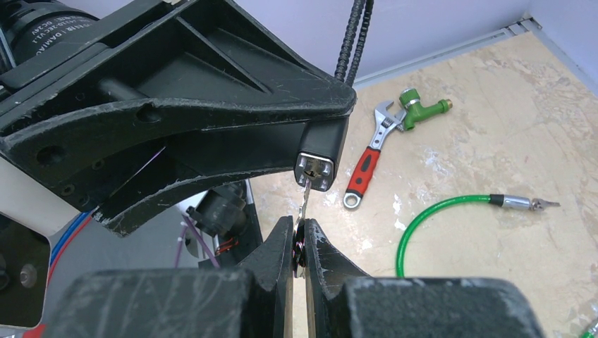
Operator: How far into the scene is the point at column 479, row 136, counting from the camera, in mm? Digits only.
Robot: 596
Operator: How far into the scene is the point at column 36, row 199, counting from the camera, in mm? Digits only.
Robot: 129
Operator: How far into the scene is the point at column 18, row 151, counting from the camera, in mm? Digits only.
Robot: 92
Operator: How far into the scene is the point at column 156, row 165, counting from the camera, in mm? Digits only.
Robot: 153
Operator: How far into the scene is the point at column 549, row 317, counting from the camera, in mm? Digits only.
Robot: 450
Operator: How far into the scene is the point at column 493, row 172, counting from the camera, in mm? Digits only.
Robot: 559
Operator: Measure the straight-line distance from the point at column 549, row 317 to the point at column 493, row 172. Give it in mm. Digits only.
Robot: 243
